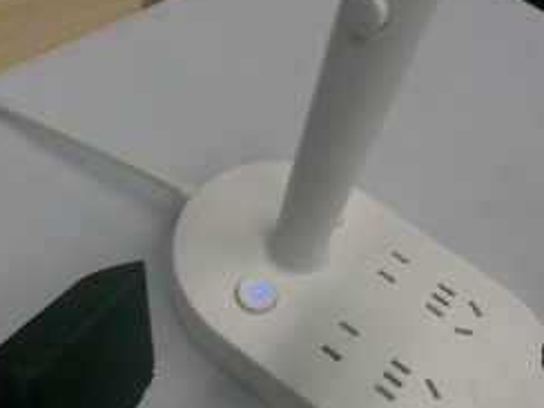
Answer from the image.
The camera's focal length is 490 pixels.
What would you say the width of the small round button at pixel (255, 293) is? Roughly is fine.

15 mm.

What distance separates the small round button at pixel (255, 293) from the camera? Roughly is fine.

185 mm.

